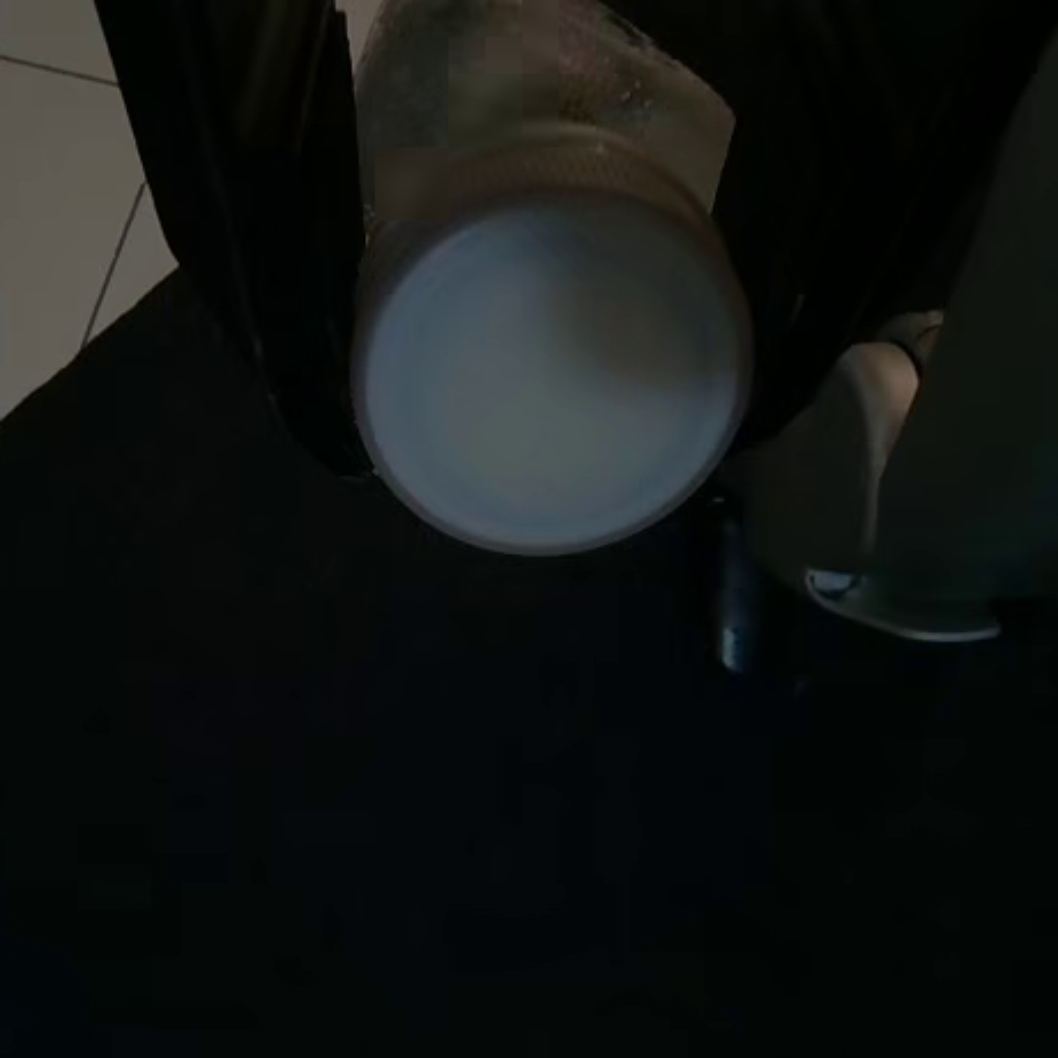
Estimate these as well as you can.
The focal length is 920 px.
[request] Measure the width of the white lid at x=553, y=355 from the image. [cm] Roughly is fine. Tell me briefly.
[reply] The true width of the white lid at x=553, y=355 is 3 cm.
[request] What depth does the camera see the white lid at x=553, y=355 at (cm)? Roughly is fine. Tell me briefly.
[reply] The white lid at x=553, y=355 lies at roughly 8 cm from the camera.
